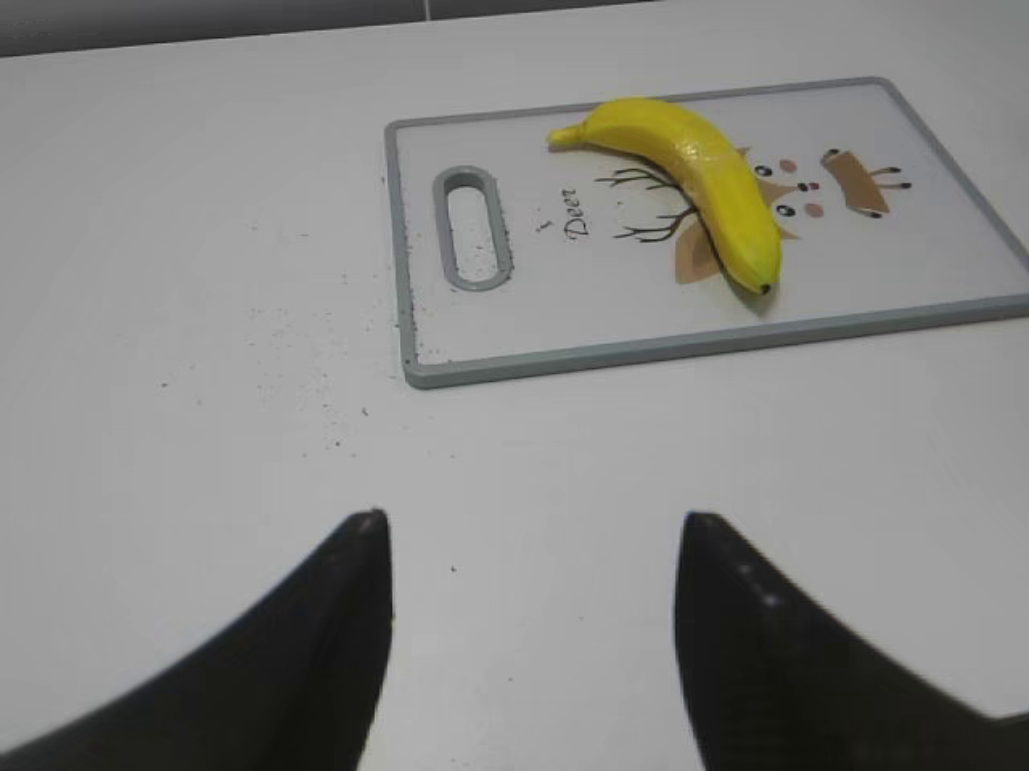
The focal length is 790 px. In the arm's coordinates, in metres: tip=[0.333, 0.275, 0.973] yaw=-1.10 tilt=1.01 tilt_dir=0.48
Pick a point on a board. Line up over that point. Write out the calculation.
Board: pixel (901, 273)
Going straight down, the gripper lands: below the picture
Offset right in the picture ≈ 0.206 m
Offset up in the picture ≈ 0.263 m
Picture right, in the arm's axes = (cos(yaw), sin(yaw)) = (cos(-1.10), sin(-1.10)) = (0.454, -0.891)
Picture up, in the arm's axes = (-sin(yaw), cos(yaw)) = (0.891, 0.454)
Move = offset right × picture right + offset up × picture up = 0.206 × (0.454, -0.891) + 0.263 × (0.891, 0.454) = (0.328, -0.064) m
New position = tip + move = (0.333, 0.275) + (0.328, -0.064) = (0.661, 0.211) m
Distance to move = √(0.328² + (-0.064)²) = 0.334 m
Lined up before the move (within 0.02 m)? 0.334 ≥ 0.02, so no
